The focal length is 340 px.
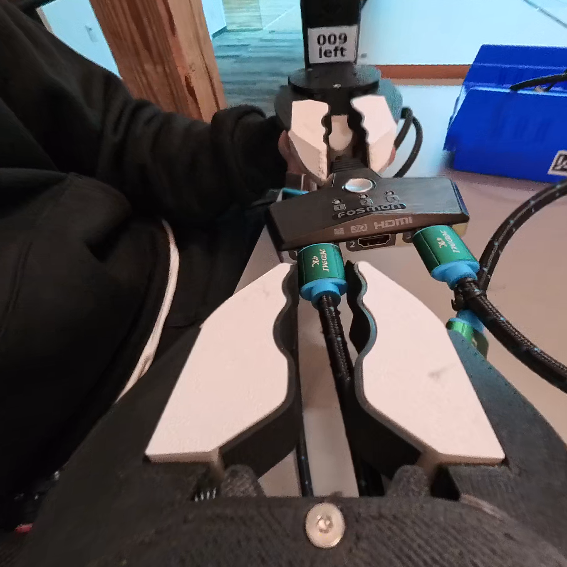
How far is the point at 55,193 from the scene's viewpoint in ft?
1.023

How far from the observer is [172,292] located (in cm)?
39.1

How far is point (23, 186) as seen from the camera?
0.289m

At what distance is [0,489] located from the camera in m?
0.268

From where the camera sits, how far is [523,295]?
10.90 inches

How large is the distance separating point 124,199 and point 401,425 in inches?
14.43

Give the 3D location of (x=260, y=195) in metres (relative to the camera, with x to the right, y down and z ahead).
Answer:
(-0.022, -0.097, 0.384)

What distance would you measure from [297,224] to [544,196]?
0.111 meters

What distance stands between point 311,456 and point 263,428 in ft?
0.554

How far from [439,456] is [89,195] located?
1.171 ft

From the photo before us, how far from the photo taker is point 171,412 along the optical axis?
0.074 m

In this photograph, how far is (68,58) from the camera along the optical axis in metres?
0.369

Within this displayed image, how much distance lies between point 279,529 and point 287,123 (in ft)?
0.775

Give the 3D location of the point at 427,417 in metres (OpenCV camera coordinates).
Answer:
(0.031, 0.028, 0.066)

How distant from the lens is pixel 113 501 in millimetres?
59

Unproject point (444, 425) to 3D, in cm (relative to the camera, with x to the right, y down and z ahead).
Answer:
(3.3, 2.9, 6.4)

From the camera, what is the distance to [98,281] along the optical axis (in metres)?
0.304
